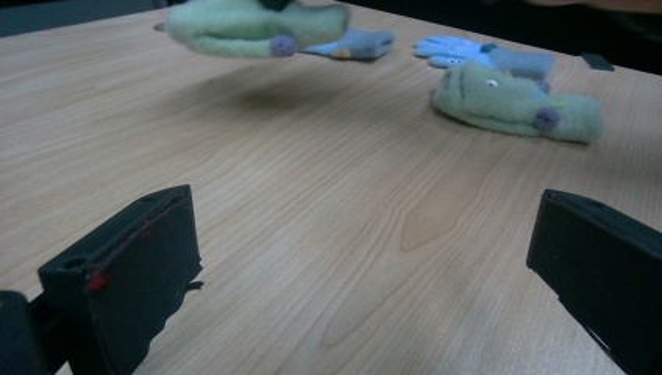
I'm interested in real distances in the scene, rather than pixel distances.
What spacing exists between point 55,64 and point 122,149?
0.181m

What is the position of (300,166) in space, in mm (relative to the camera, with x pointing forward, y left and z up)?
(207, 19, 13)

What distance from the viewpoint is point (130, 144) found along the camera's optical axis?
0.217m

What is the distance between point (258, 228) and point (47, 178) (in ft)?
0.420

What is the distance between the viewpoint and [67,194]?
0.591 feet

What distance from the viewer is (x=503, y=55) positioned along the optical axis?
1.084ft

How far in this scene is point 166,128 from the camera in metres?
0.233

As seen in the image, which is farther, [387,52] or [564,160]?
[387,52]

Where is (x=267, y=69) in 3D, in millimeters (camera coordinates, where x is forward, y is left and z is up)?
(318, 60, 111)

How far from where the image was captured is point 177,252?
0.078m

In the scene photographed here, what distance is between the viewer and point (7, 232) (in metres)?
0.159

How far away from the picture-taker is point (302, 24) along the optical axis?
8.26 inches

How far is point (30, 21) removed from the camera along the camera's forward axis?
1.332 meters

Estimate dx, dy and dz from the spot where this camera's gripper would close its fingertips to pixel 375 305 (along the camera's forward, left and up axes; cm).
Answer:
(2.4, -0.8, -4.0)

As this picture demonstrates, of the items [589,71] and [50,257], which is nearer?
[50,257]

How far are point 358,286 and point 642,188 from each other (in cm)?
19.1

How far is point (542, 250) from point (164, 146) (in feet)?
0.697

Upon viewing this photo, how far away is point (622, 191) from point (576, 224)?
171mm

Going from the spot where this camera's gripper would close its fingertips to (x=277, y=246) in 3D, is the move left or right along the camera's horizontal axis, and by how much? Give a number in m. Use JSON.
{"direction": "left", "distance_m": 0.035}

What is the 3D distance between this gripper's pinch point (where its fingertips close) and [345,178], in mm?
86

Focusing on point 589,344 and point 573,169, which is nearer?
point 589,344

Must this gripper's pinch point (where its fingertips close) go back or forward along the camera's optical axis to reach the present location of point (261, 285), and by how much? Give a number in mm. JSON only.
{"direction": "forward", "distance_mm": 29}

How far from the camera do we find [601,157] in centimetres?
22.8

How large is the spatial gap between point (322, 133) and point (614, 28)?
1.251 feet

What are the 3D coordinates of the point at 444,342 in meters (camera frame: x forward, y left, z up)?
(0.127, -0.042, -0.058)

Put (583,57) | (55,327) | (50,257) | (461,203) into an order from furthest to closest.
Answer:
(583,57) > (461,203) > (50,257) > (55,327)

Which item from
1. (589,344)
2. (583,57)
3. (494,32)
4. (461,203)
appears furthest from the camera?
(494,32)
